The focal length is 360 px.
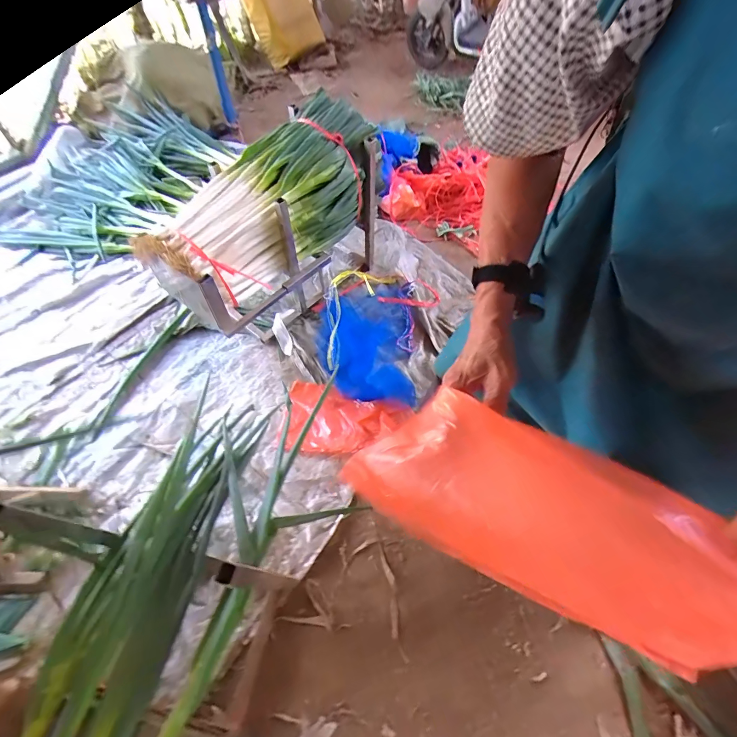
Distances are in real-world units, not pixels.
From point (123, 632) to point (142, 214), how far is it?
1522mm

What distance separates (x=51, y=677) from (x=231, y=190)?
43.48 inches

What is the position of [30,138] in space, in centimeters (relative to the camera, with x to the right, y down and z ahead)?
(-161.2, -109.9, 170.0)

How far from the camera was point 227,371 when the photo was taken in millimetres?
1149

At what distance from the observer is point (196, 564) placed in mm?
676

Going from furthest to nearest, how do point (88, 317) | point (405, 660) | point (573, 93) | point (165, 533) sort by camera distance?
1. point (88, 317)
2. point (405, 660)
3. point (165, 533)
4. point (573, 93)

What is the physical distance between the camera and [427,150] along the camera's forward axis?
1713mm

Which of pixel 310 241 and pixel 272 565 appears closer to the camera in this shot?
pixel 272 565

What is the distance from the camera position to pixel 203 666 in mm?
575

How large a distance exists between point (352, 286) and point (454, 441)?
105.9 centimetres

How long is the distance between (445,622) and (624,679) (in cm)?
36.8

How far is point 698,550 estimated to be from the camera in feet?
0.896

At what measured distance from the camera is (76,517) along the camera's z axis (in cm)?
86.8

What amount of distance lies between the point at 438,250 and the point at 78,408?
1.356 meters

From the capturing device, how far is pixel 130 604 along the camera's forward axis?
626mm

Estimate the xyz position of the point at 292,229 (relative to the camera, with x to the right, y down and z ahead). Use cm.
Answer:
(-22.1, -40.6, 104.2)

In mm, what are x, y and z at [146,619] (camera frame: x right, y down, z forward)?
(-391, 442, 628)

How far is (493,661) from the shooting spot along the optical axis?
76.0 cm

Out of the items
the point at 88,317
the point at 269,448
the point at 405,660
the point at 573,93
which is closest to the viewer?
the point at 573,93

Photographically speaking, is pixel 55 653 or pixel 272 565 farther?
pixel 272 565

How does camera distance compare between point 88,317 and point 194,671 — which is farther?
point 88,317

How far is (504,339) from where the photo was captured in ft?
1.296

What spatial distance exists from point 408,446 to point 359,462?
0.203 ft
